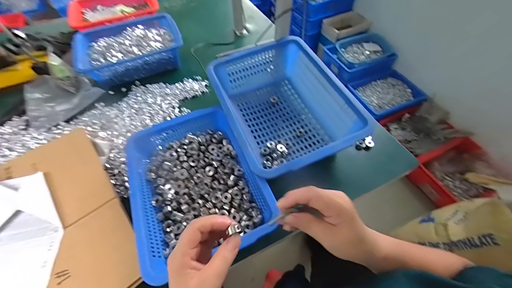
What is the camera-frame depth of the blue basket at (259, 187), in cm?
45.1
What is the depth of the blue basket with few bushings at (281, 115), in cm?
54.5
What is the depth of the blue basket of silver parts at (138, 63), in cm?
74.3
